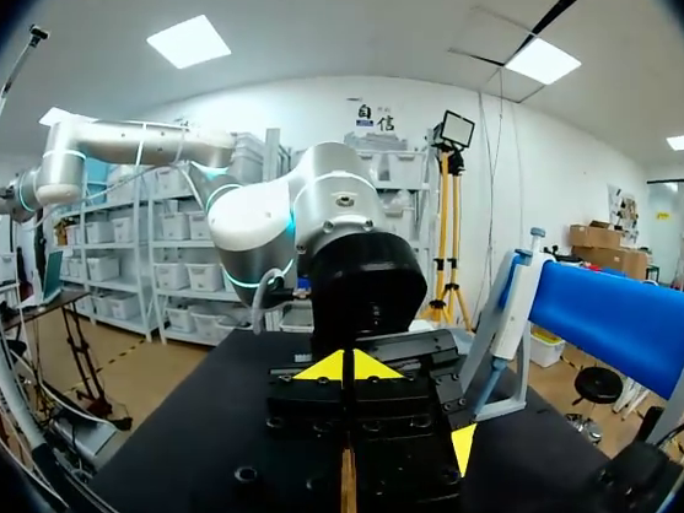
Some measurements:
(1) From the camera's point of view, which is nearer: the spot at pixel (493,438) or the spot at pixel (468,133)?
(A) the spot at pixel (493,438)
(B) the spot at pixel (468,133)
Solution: (A) the spot at pixel (493,438)
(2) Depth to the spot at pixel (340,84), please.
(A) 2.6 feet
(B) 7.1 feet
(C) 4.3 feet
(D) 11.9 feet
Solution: (B) 7.1 feet
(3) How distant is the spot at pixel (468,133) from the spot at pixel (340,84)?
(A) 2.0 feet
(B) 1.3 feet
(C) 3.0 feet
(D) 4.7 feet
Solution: (D) 4.7 feet
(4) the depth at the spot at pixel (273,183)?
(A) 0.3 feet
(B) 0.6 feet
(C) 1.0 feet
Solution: (C) 1.0 feet
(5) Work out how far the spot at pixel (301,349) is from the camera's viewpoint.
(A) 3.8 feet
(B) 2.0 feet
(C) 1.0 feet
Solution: (B) 2.0 feet
